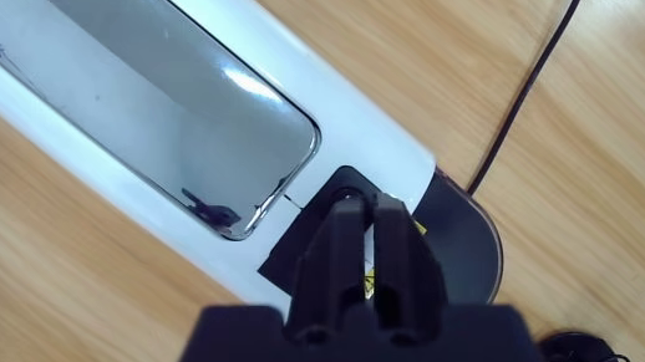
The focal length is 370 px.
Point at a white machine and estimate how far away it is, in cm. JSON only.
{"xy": [112, 45], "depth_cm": 11.5}
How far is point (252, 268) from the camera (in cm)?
12.8
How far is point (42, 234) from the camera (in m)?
0.325
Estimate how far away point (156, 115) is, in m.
0.118
